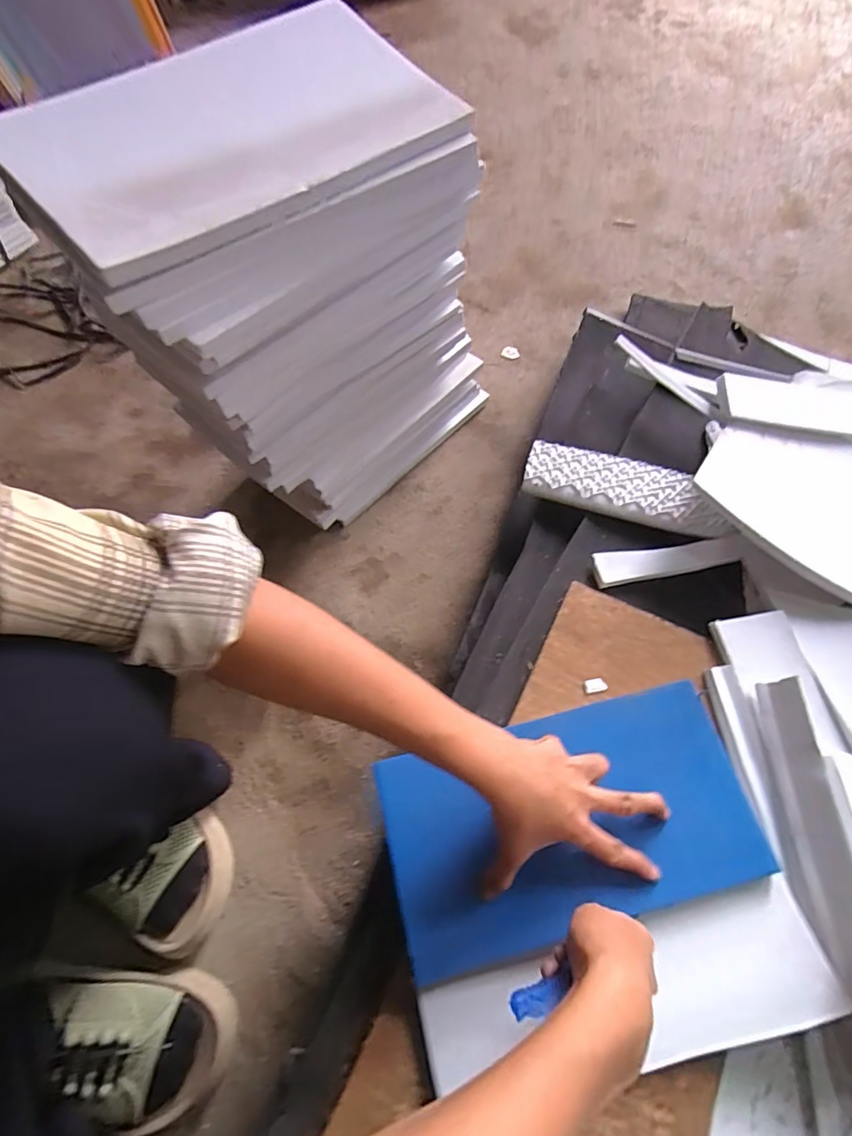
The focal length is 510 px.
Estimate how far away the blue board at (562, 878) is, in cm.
40.1
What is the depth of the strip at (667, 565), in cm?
53.1
